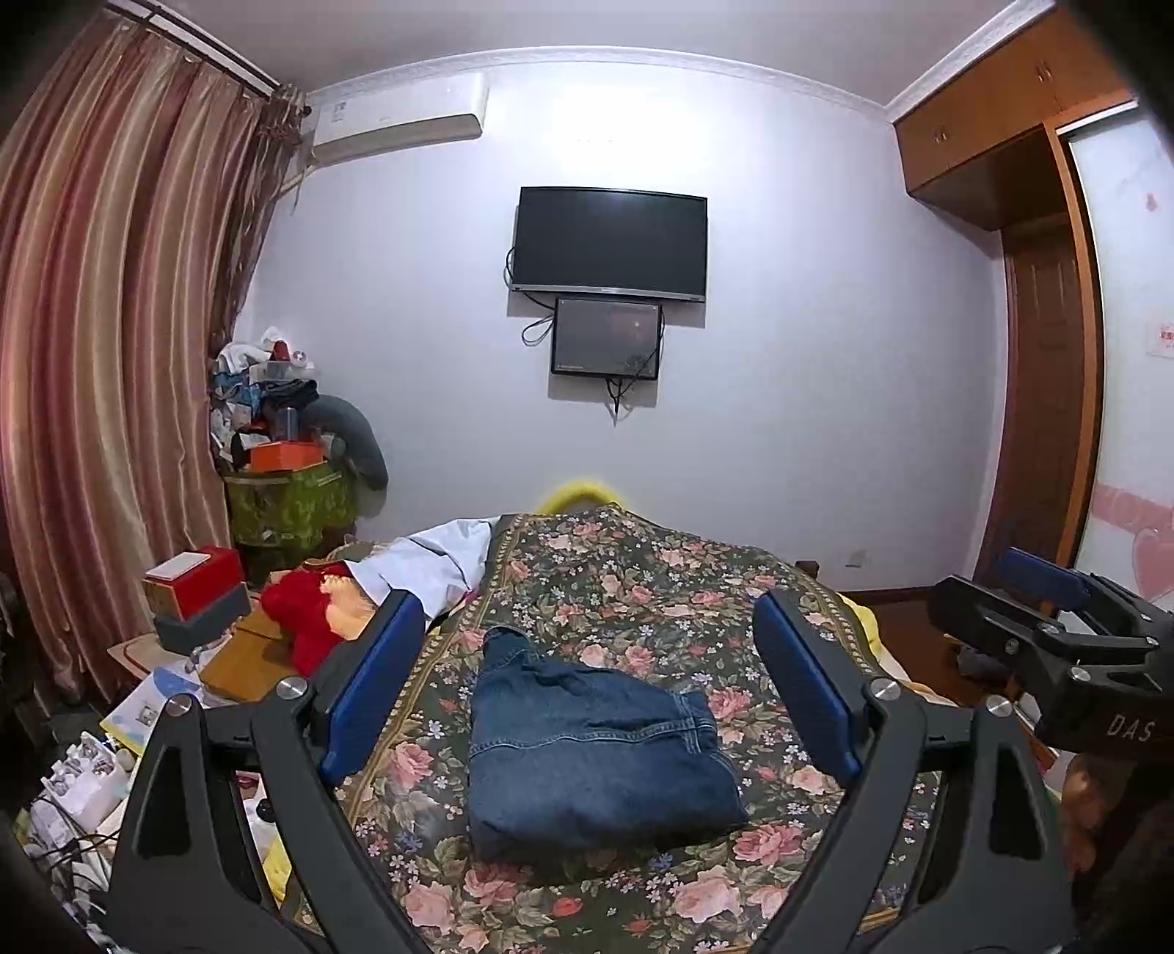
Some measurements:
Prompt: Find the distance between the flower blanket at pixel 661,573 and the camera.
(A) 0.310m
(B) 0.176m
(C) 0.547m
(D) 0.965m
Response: (D)

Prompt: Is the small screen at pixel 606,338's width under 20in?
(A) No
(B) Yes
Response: (B)

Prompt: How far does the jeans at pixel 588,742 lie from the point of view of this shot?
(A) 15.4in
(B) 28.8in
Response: (A)

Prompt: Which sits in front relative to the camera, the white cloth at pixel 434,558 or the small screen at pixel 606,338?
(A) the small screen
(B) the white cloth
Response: (B)

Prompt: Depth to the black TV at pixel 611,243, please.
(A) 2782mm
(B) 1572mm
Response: (B)

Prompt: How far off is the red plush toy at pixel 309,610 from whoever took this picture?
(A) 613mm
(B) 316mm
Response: (A)

